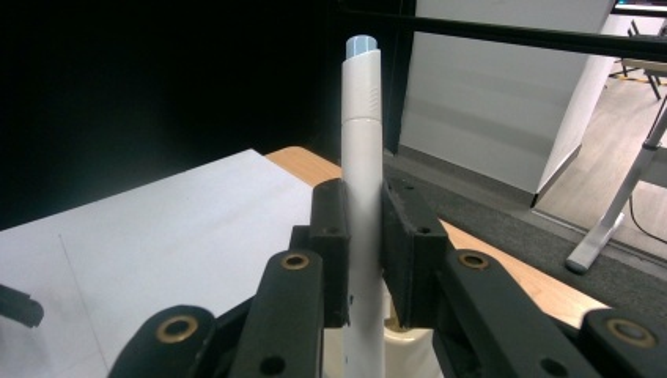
Query: I want to know how far the pen at (362, 196) is from the camera. Reply in plain English.
Result: That's 0.098 metres.
Query: What distance separates point (658, 259) from the camera? Reply in plain English.
Result: The camera is 1.303 metres from point (658, 259).
Query: Based on this photo, what's the distance between point (622, 88) and the pen at (362, 196)? Reply in plain English.
Result: Roughly 4.272 metres.
Query: From the camera's point of view, which is nearer: point (395, 345) or point (106, 284)? Reply in plain English.
Result: Should be point (395, 345).
